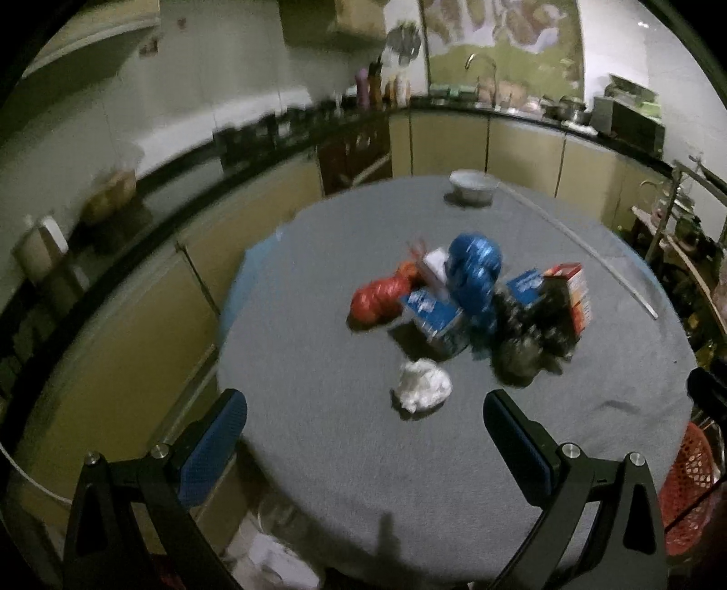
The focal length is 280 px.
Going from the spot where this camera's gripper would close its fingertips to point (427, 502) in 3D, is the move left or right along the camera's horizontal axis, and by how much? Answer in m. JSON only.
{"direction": "right", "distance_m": 0.058}

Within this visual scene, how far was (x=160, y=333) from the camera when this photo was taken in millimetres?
341

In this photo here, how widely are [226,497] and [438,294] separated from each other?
0.621 meters

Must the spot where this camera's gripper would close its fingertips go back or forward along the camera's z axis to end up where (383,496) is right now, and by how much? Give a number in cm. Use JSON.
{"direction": "forward", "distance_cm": 8.4}

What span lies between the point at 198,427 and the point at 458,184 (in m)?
0.627

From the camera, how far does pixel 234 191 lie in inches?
16.73

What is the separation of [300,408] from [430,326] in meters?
0.167

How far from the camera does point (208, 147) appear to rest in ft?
2.668

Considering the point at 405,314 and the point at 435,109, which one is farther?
the point at 435,109

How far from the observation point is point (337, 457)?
24.5 cm

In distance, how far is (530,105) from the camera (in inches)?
42.55

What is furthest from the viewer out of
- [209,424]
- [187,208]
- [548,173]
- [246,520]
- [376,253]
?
[548,173]

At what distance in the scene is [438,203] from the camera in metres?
0.599

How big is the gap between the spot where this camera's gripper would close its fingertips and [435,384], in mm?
160

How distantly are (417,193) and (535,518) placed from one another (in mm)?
682

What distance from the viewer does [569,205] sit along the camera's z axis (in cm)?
57.9

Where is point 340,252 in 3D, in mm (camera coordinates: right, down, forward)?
(-41, -105, 486)

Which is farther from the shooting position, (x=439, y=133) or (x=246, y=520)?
(x=439, y=133)

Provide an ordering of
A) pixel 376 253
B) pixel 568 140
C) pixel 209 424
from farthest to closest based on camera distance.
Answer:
pixel 568 140, pixel 376 253, pixel 209 424

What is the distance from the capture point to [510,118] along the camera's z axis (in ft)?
3.325

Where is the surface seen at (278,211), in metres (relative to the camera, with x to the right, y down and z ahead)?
(-0.178, -0.211, 0.545)

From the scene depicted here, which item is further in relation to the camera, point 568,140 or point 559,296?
point 568,140

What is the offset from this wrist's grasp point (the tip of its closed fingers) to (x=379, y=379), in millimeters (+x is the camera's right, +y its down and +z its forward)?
(18, 40, 174)

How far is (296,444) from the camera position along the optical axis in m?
0.257

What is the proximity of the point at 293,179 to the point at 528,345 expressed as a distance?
0.556 m

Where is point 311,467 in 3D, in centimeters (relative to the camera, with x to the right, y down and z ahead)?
(-5.1, 15.2, 23.9)

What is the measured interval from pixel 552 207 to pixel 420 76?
1584mm
